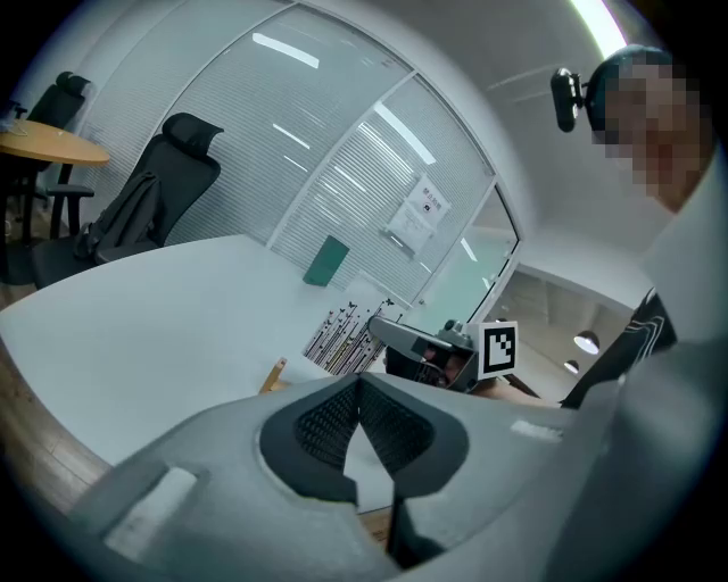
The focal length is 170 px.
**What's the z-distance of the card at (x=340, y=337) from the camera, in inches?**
Roughly 8.8in.

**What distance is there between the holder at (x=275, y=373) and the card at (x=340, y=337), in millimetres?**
Roughly 107mm.

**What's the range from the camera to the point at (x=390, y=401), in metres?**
Roughly 0.076m.

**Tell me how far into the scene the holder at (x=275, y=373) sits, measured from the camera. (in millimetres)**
Roughly 212mm.

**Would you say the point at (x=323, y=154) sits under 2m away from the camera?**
Yes.

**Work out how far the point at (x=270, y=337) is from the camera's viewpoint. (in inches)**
Roughly 13.3in.

